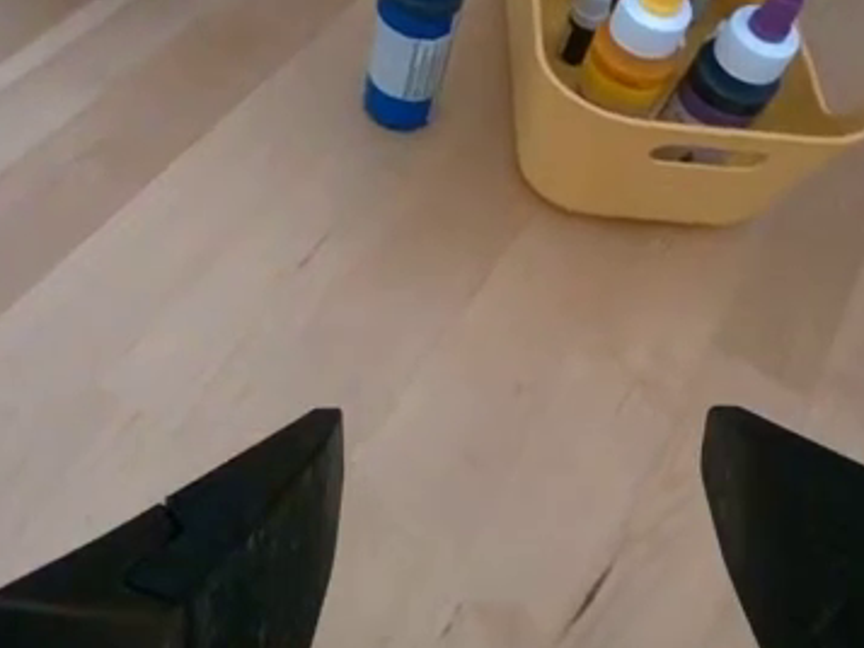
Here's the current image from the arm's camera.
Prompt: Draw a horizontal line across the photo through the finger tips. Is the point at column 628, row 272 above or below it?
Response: Above.

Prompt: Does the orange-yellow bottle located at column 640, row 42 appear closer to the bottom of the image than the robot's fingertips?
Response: No.

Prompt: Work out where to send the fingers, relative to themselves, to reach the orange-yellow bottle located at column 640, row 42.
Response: 67 mm right / 48 mm up / 209 mm forward.

